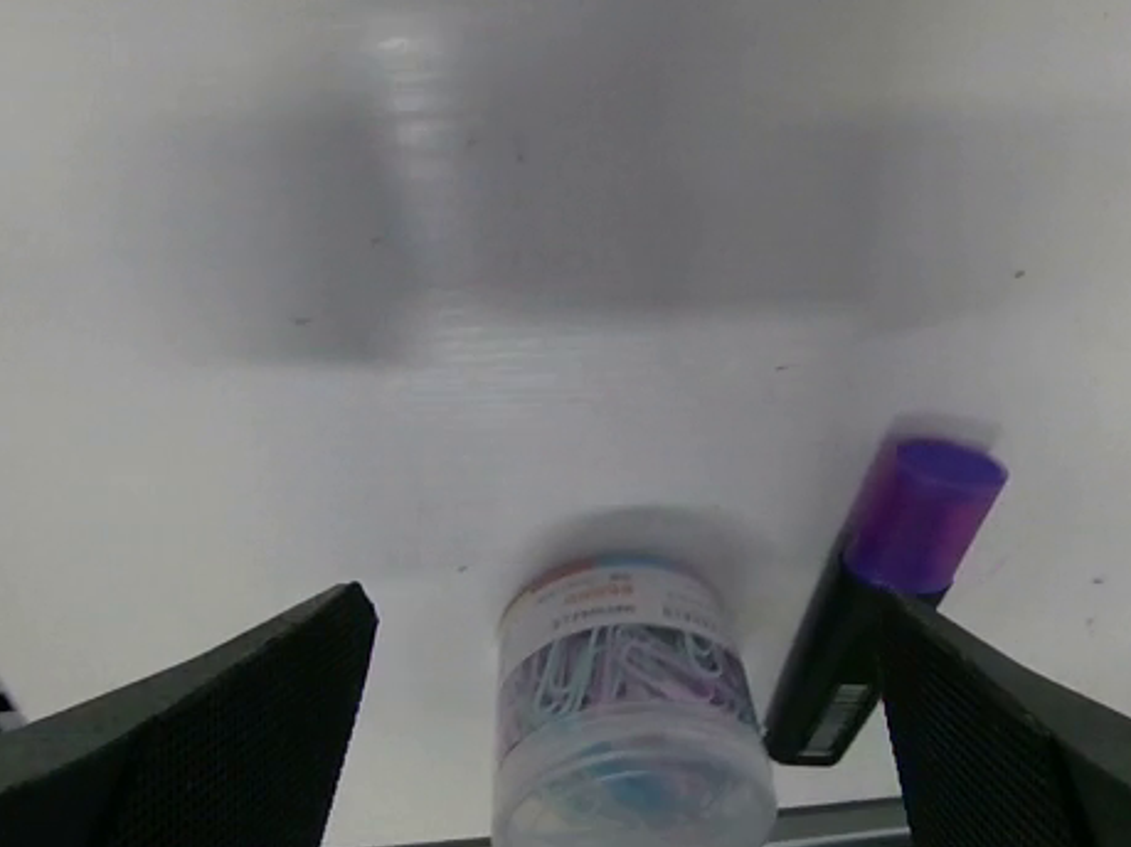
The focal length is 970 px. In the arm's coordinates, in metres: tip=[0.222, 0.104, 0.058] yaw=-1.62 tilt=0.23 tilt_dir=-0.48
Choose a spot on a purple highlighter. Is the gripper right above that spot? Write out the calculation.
Purple highlighter: pixel (925, 498)
Where the gripper would land: (602, 402)
Error right in the picture: about 0.066 m
Error up in the picture: about -0.019 m
Picture right, in the arm's axes = (cos(yaw), sin(yaw)) = (cos(-1.62), sin(-1.62)) = (-0.049, -0.999)
Picture up, in the arm's axes = (-sin(yaw), cos(yaw)) = (0.999, -0.049)
Move = error right * picture right + error up * picture up = 0.066 * (-0.049, -0.999) + (-0.019) * (0.999, -0.049) = (-0.022, -0.065) m
Target = tip + move = (0.222, 0.104) + (-0.022, -0.065) = (0.200, 0.039) m
Length of the move = sqrt((-0.022)^2 + (-0.065)^2) = 0.069 m
Lined up (within 0.02 m)? 0.069 >= 0.02, so no
